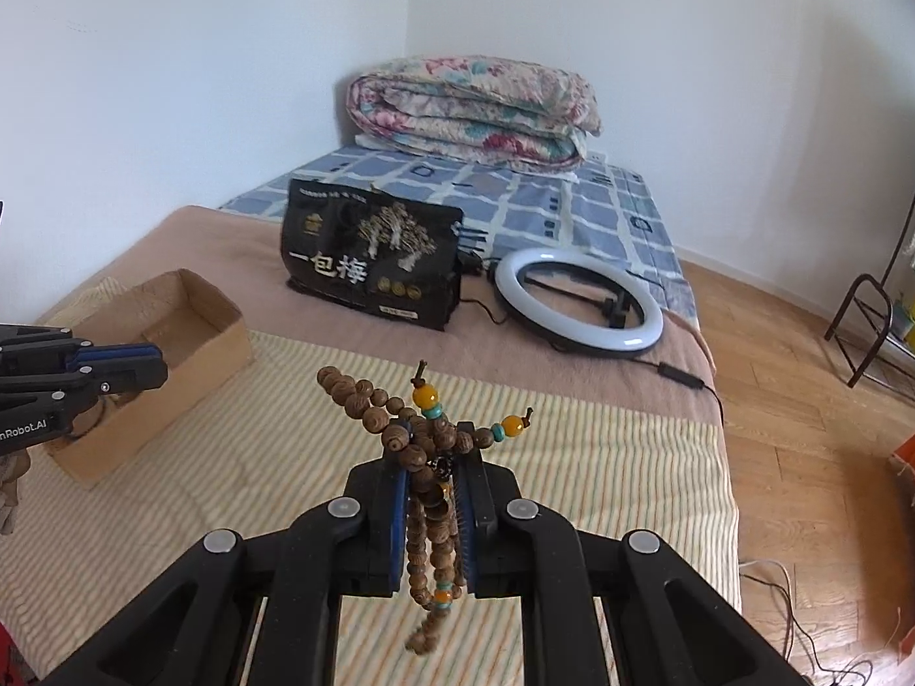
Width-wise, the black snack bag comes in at 147 mm.
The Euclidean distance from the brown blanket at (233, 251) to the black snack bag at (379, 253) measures 301 mm.
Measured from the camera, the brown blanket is 610 mm away.
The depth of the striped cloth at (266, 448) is 335 mm.
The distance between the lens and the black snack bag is 470 mm.
